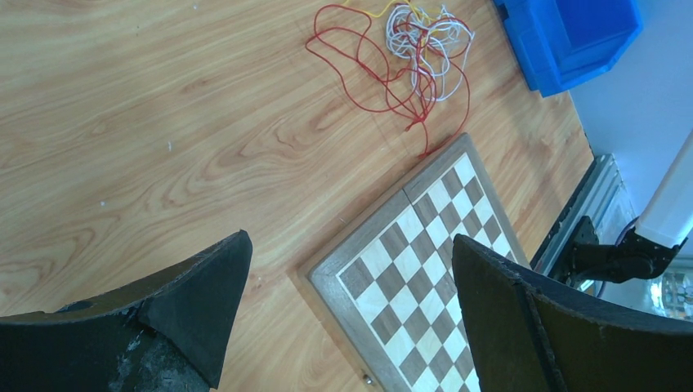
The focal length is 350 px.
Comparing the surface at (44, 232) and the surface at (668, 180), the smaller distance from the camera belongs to the surface at (44, 232).
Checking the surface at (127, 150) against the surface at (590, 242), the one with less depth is the surface at (127, 150).
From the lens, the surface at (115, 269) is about 10 inches away.
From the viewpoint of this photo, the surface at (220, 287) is 5 inches away.
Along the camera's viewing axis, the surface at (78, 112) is 10 inches out.
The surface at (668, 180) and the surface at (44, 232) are 27 inches apart.
